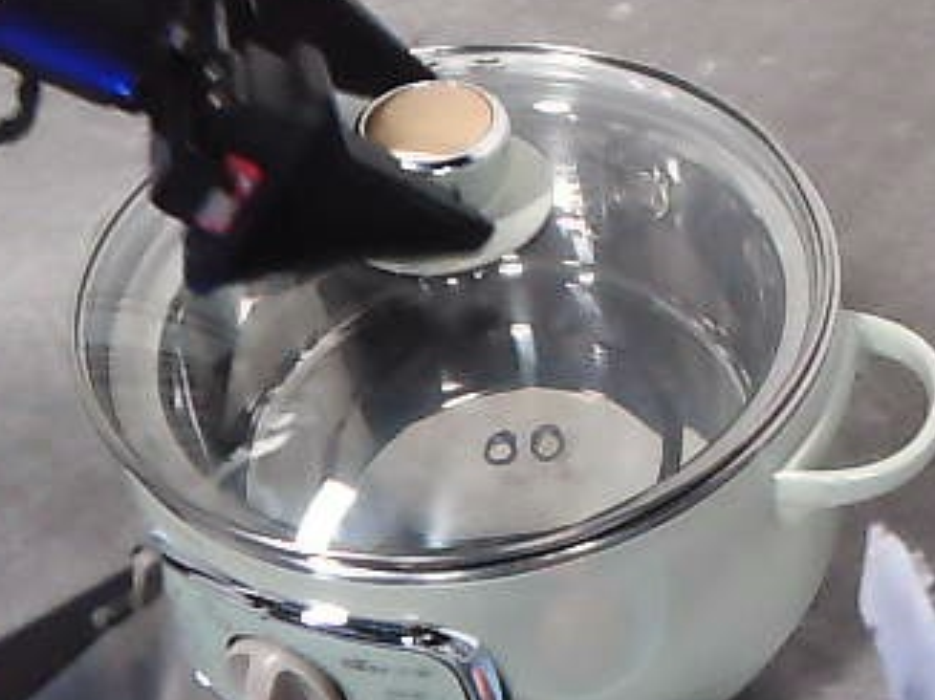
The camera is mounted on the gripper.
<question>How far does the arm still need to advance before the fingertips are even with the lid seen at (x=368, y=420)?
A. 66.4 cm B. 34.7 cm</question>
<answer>B</answer>
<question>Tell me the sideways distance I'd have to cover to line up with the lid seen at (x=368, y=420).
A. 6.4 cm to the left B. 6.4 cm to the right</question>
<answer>A</answer>
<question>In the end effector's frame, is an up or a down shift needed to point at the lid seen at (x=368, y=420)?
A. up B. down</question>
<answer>B</answer>
